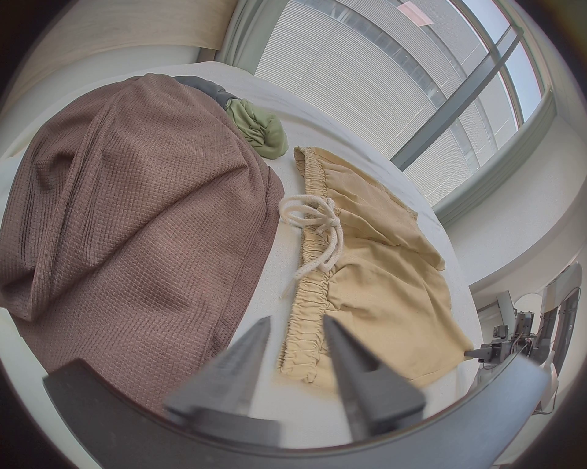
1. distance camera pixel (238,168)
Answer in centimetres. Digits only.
13.6
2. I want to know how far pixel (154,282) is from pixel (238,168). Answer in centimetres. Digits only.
11.4
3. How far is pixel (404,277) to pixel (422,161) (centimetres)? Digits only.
147.7
